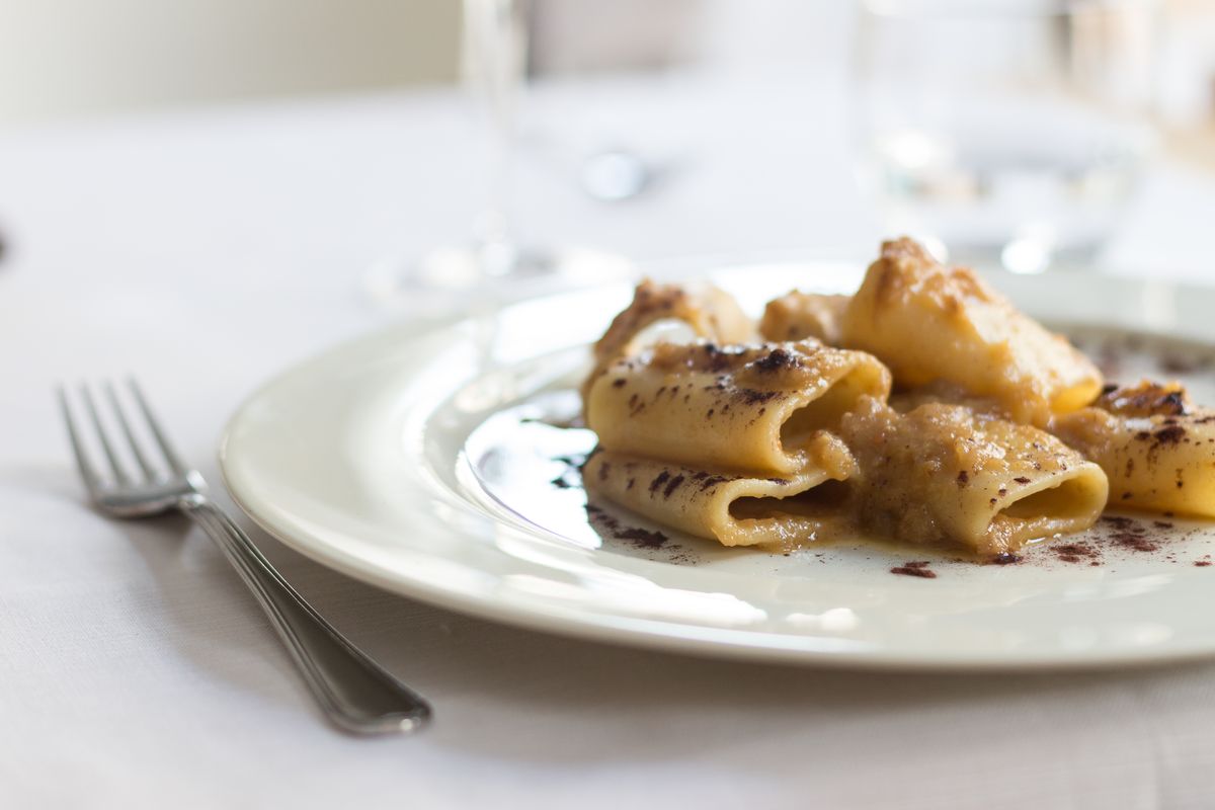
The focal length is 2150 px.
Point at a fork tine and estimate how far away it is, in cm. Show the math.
Position in the image: (78, 447)
Opposite edges: (59, 387), (95, 493)
Size in pixels = sqrt((95 - 59)**2 + (493 - 387)**2) = 112 px
True size ~ 2.8 cm
Distance from the camera = focal length * true size / size in pixels = 2150 * 2.8 / 112 = 53.8 cm
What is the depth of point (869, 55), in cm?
72.8
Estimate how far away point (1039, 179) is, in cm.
70.7
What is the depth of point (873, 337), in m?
0.506
